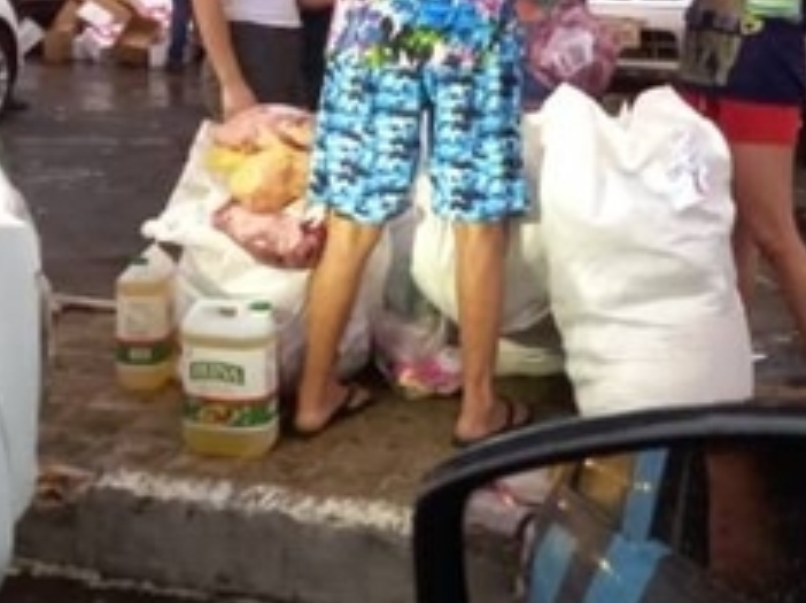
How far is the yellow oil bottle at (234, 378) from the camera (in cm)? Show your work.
Edge pixels: (224, 299), (232, 458)
True size ≈ 36.3 cm
Size in the image = √((232 − 224)² + (458 − 299)²) = 159 px
Focal length ≈ 1680 px
Depth = focal length × true size ÷ size in the image = 1680 × 36.3 ÷ 159 = 383.5 cm
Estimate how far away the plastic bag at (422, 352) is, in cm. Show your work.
Edge pixels: (375, 357), (459, 357)
True size ≈ 21.4 cm
Size in the image = 459 − 375 = 84 px
Depth = focal length × true size ÷ size in the image = 1680 × 21.4 ÷ 84 = 428.0 cm
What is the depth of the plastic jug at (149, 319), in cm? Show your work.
Edge pixels: (147, 246), (146, 392)
True size ≈ 37.5 cm
Size in the image = √((147 − 146)² + (392 − 246)²) = 146 px
Depth = focal length × true size ÷ size in the image = 1680 × 37.5 ÷ 146 = 431.5 cm
